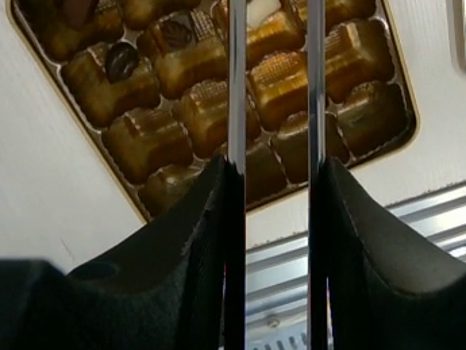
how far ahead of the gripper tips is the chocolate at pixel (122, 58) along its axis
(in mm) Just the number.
126
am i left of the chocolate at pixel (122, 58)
no
